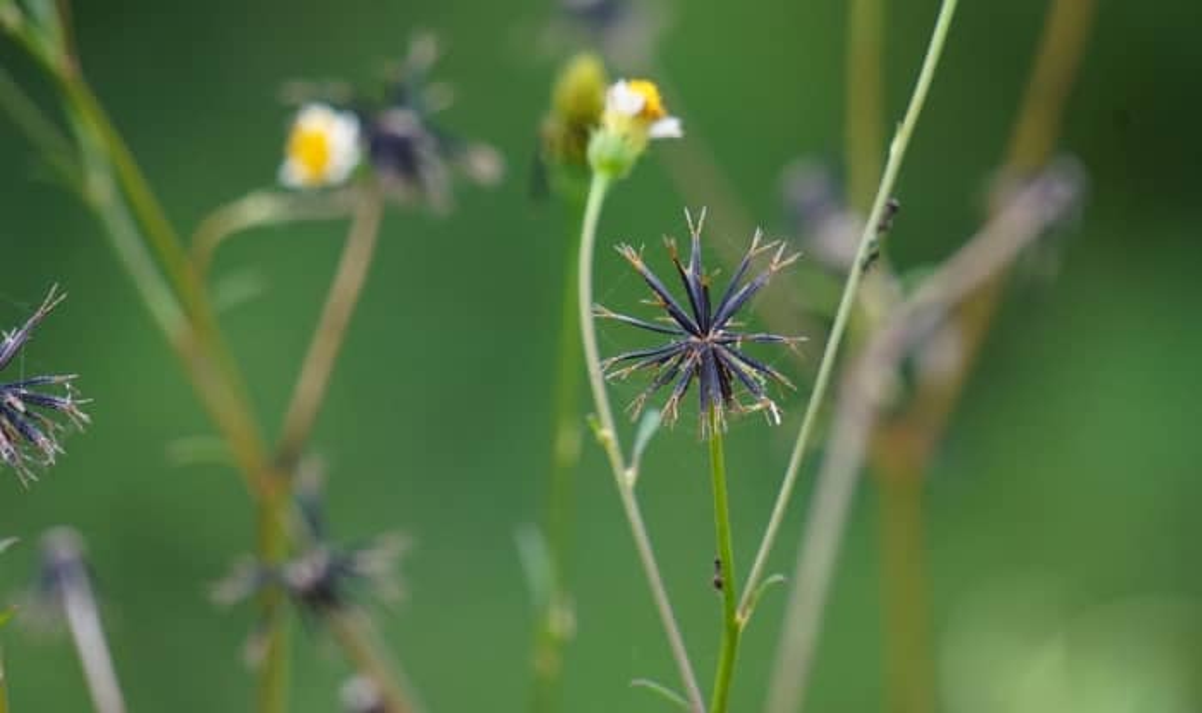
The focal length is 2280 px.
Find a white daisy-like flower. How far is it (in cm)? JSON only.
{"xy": [320, 148], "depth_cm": 26.9}
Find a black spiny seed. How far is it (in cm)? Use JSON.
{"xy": [703, 334], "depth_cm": 18.8}
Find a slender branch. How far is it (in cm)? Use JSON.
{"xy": [332, 327], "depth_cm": 26.7}
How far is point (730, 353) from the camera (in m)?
0.188
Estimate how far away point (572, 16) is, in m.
0.339
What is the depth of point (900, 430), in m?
0.324
